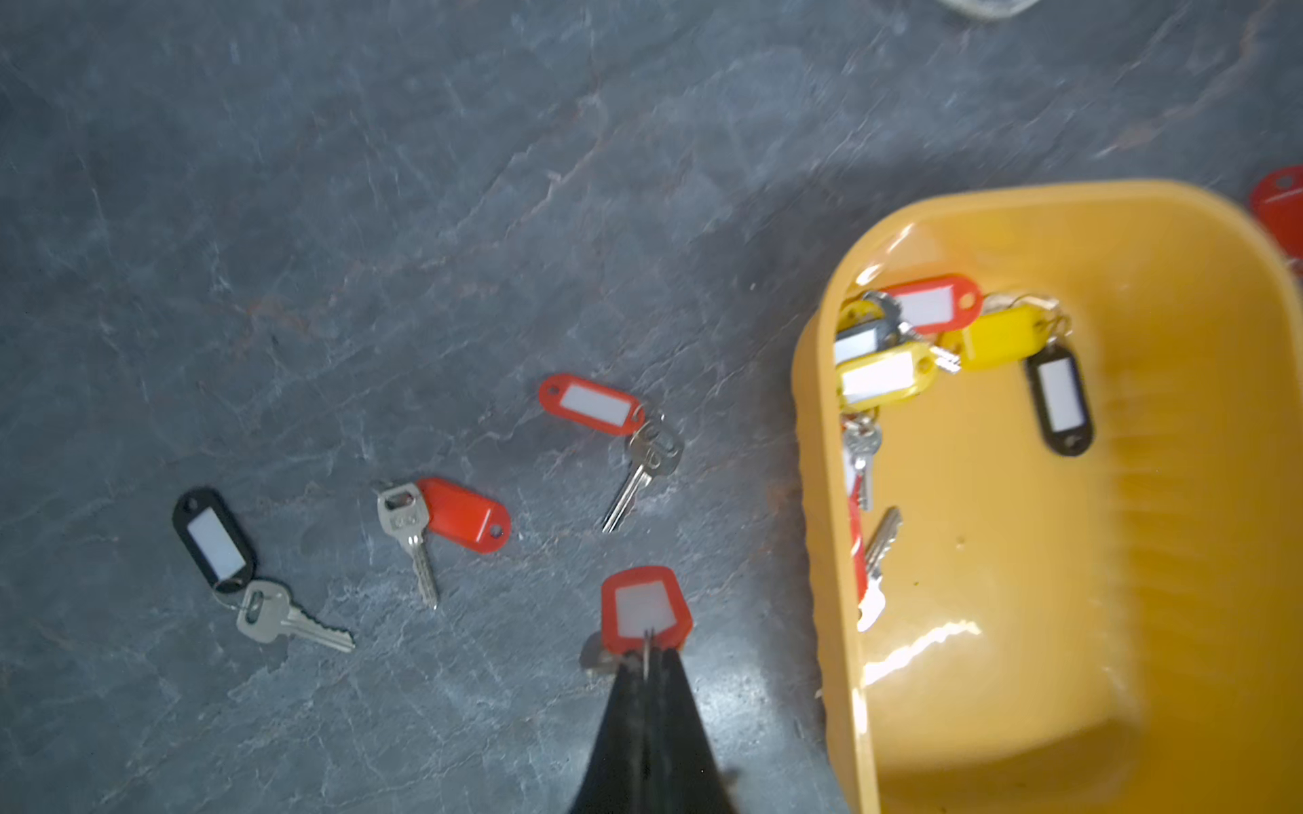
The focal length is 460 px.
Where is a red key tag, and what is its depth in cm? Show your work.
Location: (468, 518)
Opposite edges: (425, 500), (508, 537)
Span in the image = √((508 - 425)² + (537 - 500)²) = 91 px
Physical span ≈ 4.1 cm
Depth = focal length × physical span / span in the image = 460 × 4.1 / 91 = 20.7 cm
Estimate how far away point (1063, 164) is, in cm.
22.0
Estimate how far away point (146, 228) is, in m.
0.216
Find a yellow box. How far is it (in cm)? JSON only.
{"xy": [1074, 668], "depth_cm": 20.5}
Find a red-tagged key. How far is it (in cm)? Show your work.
Location: (572, 397)
Opposite edges: (540, 387), (644, 423)
Span in the image = √((644 - 540)² + (423 - 387)²) = 110 px
Physical span ≈ 5.0 cm
Depth = focal length × physical span / span in the image = 460 × 5.0 / 110 = 20.9 cm
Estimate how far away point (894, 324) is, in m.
0.199
